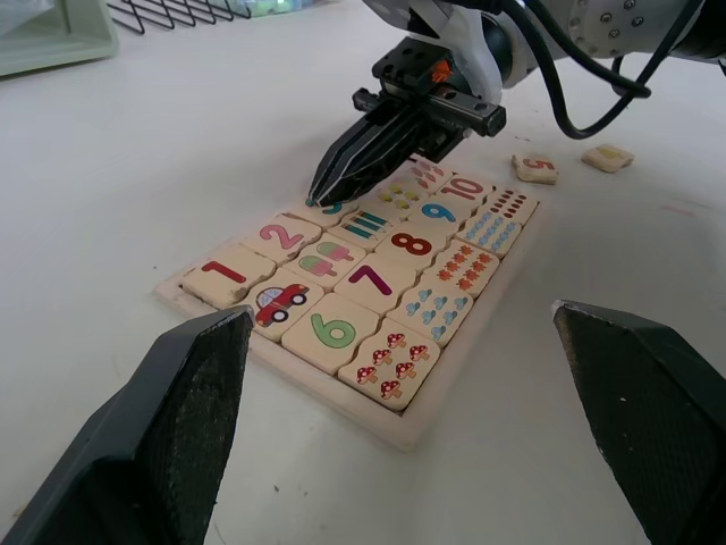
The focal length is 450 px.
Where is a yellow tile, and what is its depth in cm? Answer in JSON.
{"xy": [607, 154], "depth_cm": 33.8}
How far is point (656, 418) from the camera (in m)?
0.068
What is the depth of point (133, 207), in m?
0.238
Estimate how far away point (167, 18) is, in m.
0.555
